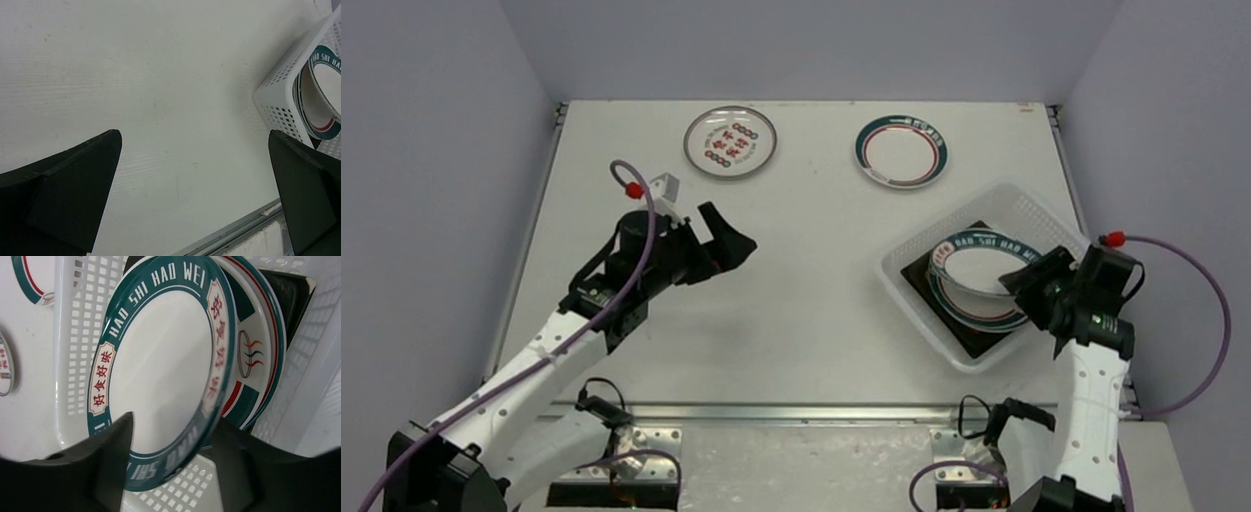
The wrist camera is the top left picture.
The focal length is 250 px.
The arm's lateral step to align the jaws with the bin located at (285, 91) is 12.5 centimeters right.
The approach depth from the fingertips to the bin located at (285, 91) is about 16.5 centimeters.
